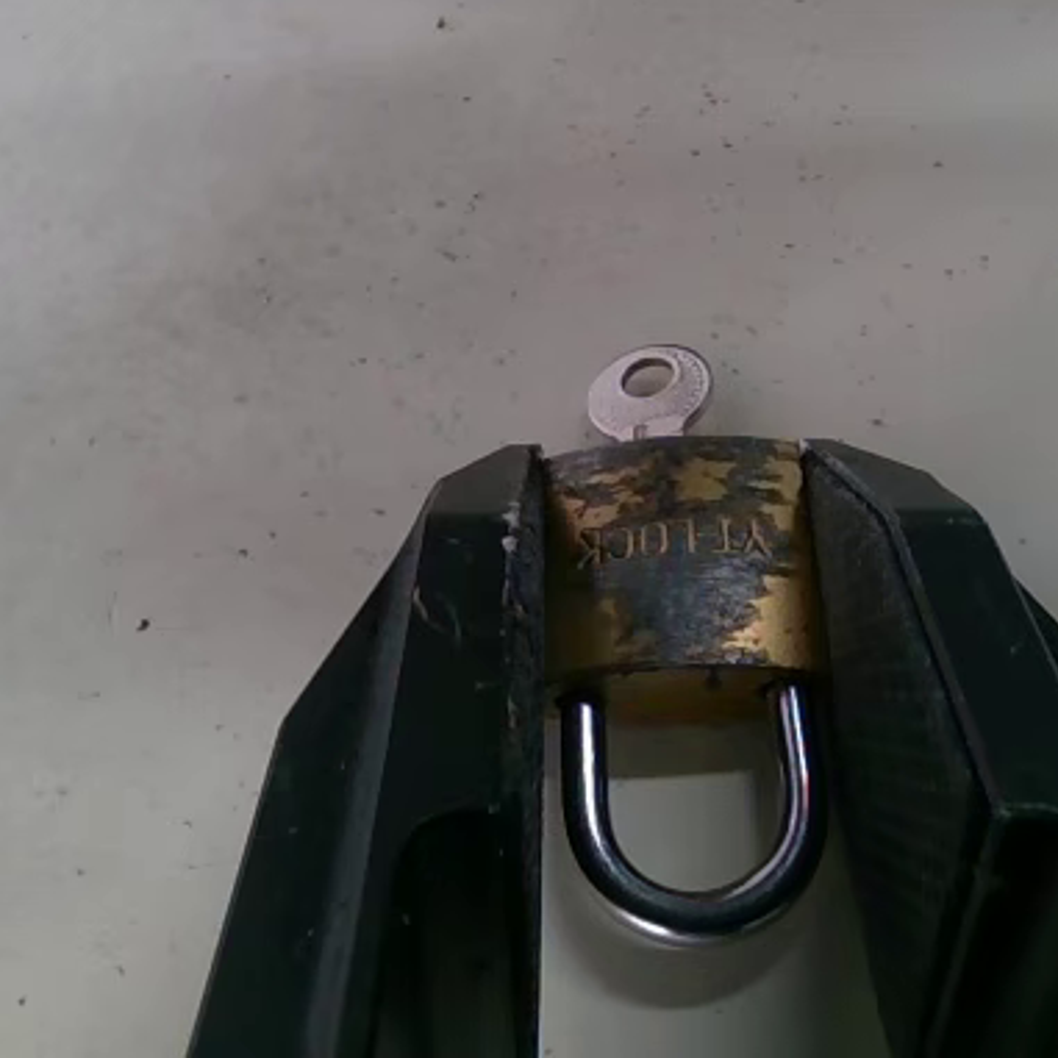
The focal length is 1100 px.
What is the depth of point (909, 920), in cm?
6.9
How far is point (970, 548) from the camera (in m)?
0.073
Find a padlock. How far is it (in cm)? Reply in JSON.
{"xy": [681, 590], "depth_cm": 8.9}
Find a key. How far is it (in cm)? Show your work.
Position in the image: (653, 395)
Edge pixels: (586, 399), (713, 384)
Apparent size = √((713 - 586)² + (399 - 384)²) = 128 px
Actual size ≈ 1.3 cm
Depth = focal length × actual size / apparent size = 1100 × 1.3 / 128 = 11.2 cm
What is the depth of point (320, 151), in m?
0.146
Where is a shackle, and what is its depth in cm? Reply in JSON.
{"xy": [687, 826], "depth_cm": 8.9}
